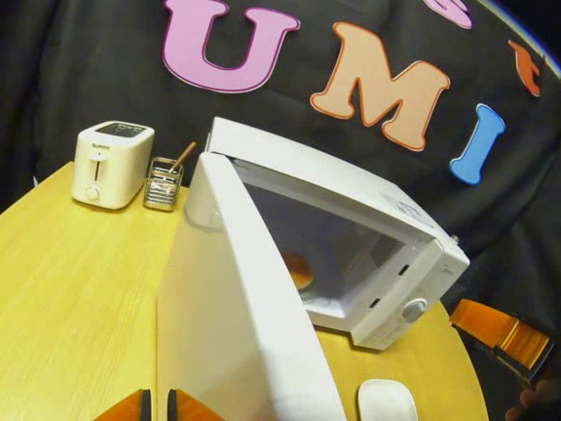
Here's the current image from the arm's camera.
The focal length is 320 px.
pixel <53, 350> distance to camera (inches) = 9
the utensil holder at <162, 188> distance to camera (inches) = 22
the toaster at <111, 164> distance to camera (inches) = 18
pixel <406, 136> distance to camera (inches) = 31
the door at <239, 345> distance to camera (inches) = 5
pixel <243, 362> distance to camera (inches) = 5
